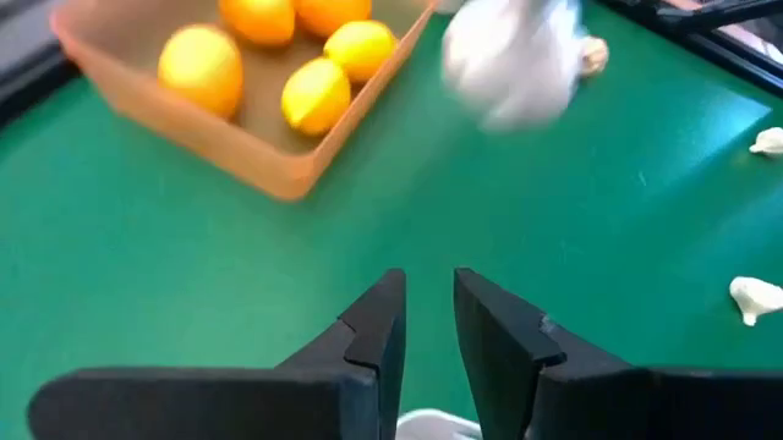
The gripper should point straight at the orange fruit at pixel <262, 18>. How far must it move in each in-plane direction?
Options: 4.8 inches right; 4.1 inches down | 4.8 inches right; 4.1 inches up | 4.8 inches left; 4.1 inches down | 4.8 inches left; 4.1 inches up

4.8 inches left; 4.1 inches up

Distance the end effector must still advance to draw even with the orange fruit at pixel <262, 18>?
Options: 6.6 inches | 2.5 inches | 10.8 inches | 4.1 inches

10.8 inches

